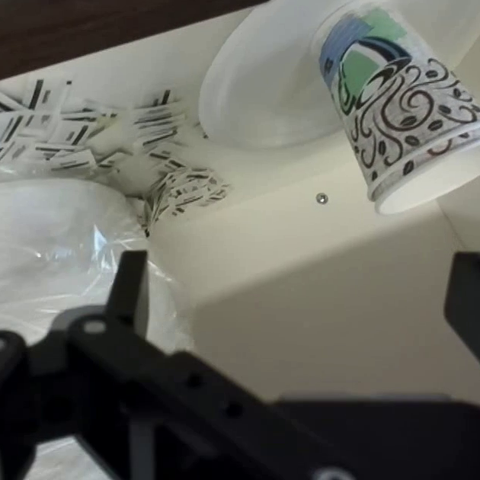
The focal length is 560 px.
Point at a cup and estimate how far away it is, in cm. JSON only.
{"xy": [426, 139], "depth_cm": 29.6}
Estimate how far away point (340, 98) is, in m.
0.35
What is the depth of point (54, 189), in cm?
38.5
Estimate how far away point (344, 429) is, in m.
0.09
